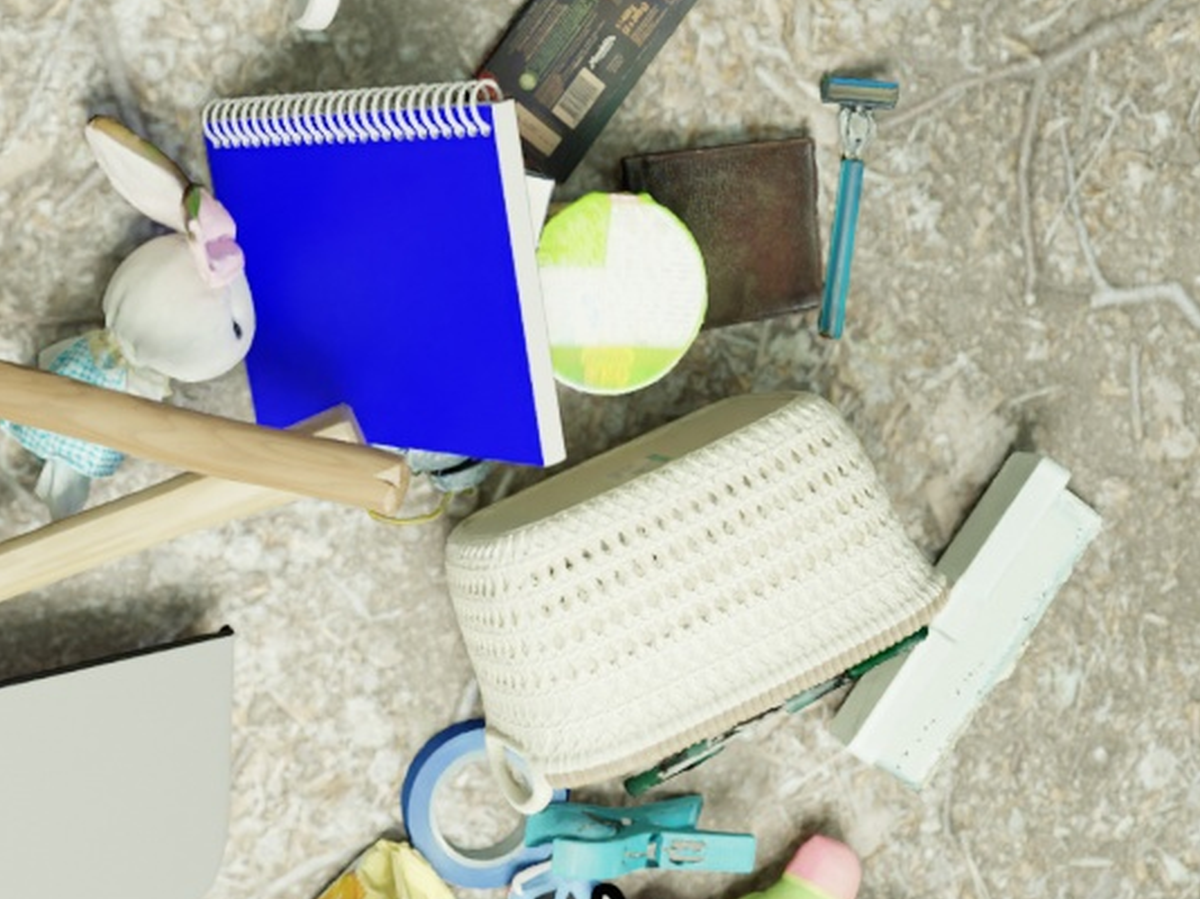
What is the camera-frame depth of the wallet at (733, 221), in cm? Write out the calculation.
Edges: (618, 184), (818, 184)
Actual size across the view ≈ 10.7 cm
Apparent size = 818 - 618 = 200 px
Focal length ≈ 2060 px
Distance = focal length × actual size / apparent size = 2060 × 10.7 / 200 = 110.2 cm
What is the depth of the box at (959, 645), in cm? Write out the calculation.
Edges: (1067, 470), (871, 765)
Actual size across the view ≈ 20.1 cm
Apparent size = √((1067 - 871)² + (765 - 470)²) = 354 px
Distance = focal length × actual size / apparent size = 2060 × 20.1 / 354 = 117.0 cm
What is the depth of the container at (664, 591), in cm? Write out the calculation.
Edges: (477, 680), (884, 486)
Actual size across the view ≈ 23.2 cm
Apparent size = √((884 - 477)² + (680 - 486)²) = 451 px
Distance = focal length × actual size / apparent size = 2060 × 23.2 / 451 = 106.0 cm
